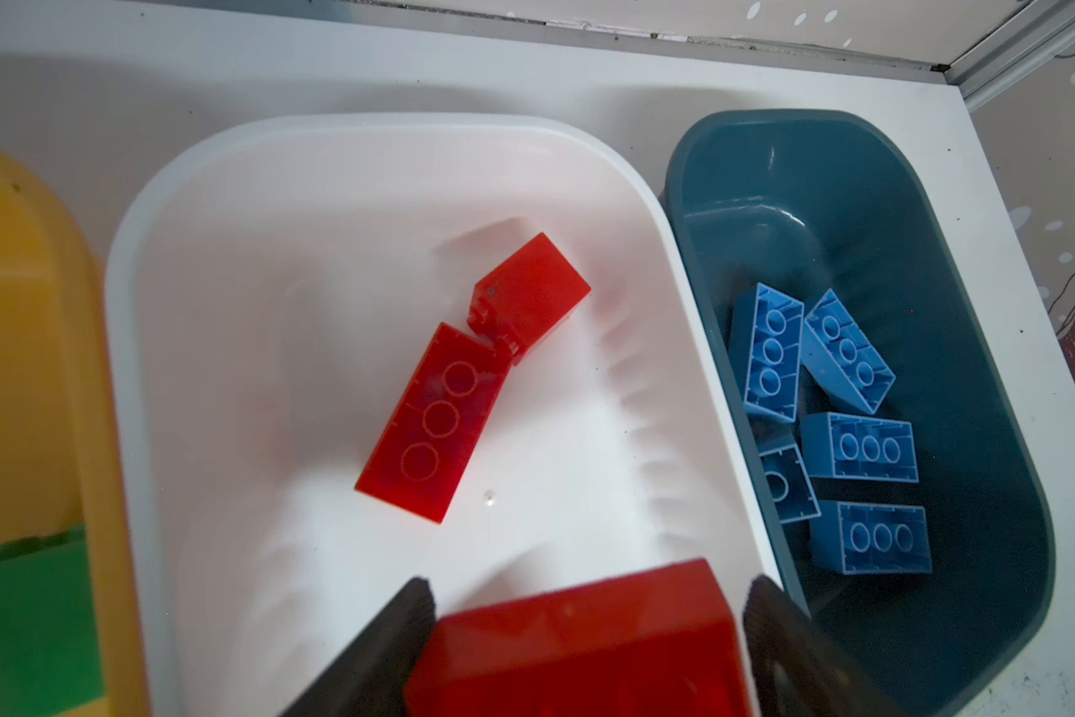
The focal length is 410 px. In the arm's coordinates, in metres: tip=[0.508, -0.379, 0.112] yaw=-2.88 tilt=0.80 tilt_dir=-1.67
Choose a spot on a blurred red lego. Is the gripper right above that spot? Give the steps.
Blurred red lego: at (574, 651)
Going straight down, the gripper lands at: (583, 598)
Offset right in the picture ≈ -0.009 m
Offset up in the picture ≈ -0.003 m
Picture right, in the arm's axes = (cos(yaw), sin(yaw)) = (cos(-2.88), sin(-2.88)) = (-0.966, -0.259)
Picture up, in the arm's axes = (-sin(yaw), cos(yaw)) = (0.259, -0.966)
Move = offset right × picture right + offset up × picture up = -0.009 × (-0.966, -0.259) + (-0.003) × (0.259, -0.966) = (0.008, 0.005) m
Target = tip + move = (0.508, -0.379) + (0.008, 0.005) = (0.516, -0.374) m
Length of the move = √(0.008² + 0.005²) = 0.009 m
Lined up (within 0.02 m)? 0.009 < 0.02, so yes
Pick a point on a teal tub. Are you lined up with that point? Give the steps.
Teal tub: at (915, 271)
Going straight down, the gripper lands at: (583, 598)
Offset right in the picture ≈ 0.207 m
Offset up in the picture ≈ 0.129 m
Picture right, in the arm's axes = (cos(yaw), sin(yaw)) = (cos(-2.88), sin(-2.88)) = (-0.966, -0.259)
Picture up, in the arm's axes = (-sin(yaw), cos(yaw)) = (0.259, -0.966)
Move = offset right × picture right + offset up × picture up = 0.207 × (-0.966, -0.259) + 0.129 × (0.259, -0.966) = (-0.167, -0.178) m
Target = tip + move = (0.508, -0.379) + (-0.167, -0.178) = (0.341, -0.557) m
Length of the move = √((-0.167)² + (-0.178)²) = 0.244 m
Lined up (within 0.02 m)? 0.244 ≥ 0.02, so no
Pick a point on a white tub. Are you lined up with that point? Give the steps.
White tub: at (127, 320)
Going straight down, the gripper lands at: (583, 598)
Offset right in the picture ≈ -0.105 m
Offset up in the picture ≈ 0.059 m
Picture right, in the arm's axes = (cos(yaw), sin(yaw)) = (cos(-2.88), sin(-2.88)) = (-0.966, -0.259)
Picture up, in the arm's axes = (-sin(yaw), cos(yaw)) = (0.259, -0.966)
Move = offset right × picture right + offset up × picture up = -0.105 × (-0.966, -0.259) + 0.059 × (0.259, -0.966) = (0.117, -0.030) m
Target = tip + move = (0.508, -0.379) + (0.117, -0.030) = (0.625, -0.409) m
Length of the move = √(0.117² + (-0.030)²) = 0.121 m
Lined up (within 0.02 m)? 0.121 ≥ 0.02, so no
